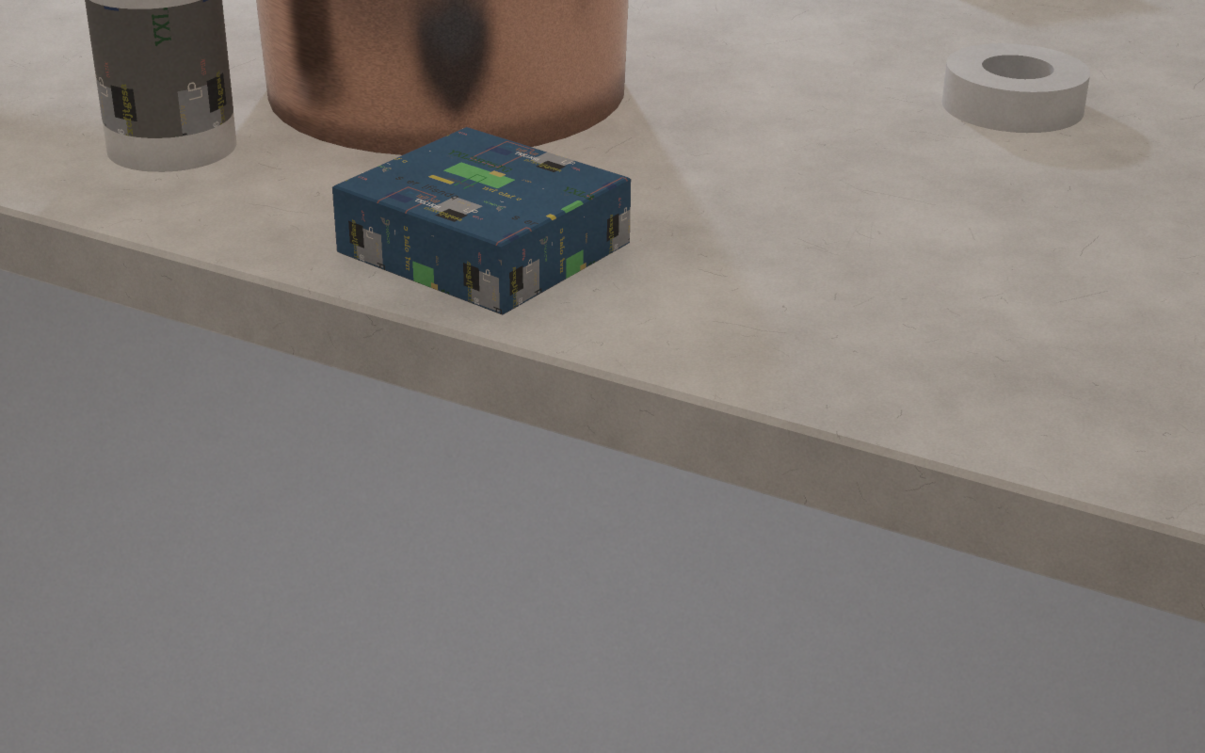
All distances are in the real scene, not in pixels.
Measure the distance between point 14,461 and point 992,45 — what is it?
1.509 m

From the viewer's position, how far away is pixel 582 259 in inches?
25.17

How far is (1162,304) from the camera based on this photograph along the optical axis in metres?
0.623

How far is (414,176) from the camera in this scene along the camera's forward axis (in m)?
0.647

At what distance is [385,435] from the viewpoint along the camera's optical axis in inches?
81.66

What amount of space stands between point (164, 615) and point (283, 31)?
1147mm

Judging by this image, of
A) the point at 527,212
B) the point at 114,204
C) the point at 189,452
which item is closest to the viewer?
the point at 527,212

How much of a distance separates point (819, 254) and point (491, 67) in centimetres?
16.4

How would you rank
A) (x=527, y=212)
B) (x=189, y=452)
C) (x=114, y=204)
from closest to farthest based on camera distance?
(x=527, y=212) → (x=114, y=204) → (x=189, y=452)

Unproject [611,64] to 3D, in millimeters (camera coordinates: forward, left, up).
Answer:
(766, -4, 138)

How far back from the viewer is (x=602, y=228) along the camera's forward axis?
643mm

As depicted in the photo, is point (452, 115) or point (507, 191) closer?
point (507, 191)

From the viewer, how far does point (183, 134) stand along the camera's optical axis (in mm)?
712

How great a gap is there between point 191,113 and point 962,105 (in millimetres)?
335

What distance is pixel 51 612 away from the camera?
1.772 m

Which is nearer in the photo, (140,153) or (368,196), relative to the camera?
(368,196)

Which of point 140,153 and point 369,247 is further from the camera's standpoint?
point 140,153

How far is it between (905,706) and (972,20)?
91.5cm

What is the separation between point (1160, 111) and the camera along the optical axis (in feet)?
2.586

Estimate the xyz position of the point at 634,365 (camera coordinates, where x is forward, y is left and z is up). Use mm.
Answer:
(581, -11, 4)

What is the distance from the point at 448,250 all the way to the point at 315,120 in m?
0.162

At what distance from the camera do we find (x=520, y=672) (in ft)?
5.567

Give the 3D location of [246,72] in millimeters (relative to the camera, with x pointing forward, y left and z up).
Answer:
(821, 169, 144)
